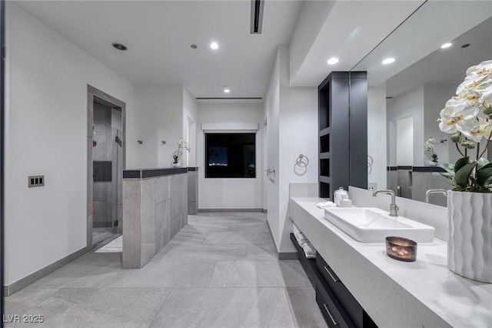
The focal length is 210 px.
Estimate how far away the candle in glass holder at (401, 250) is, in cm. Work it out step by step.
Edges: (385, 249), (416, 249)
True size ≈ 13.4 cm
Apparent size = 416 - 385 = 31 px
Depth = focal length × true size / apparent size = 210 × 13.4 / 31 = 90.8 cm
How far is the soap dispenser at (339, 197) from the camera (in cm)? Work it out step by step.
Edges: (333, 202), (347, 190)
True size ≈ 17.3 cm
Apparent size = √((347 - 333)² + (202 - 190)²) = 18 px
Depth = focal length × true size / apparent size = 210 × 17.3 / 18 = 201.8 cm
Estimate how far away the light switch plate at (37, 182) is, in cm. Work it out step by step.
Edges: (28, 181), (44, 181)
True size ≈ 17.3 cm
Apparent size = 44 - 28 = 16 px
Depth = focal length × true size / apparent size = 210 × 17.3 / 16 = 227.1 cm
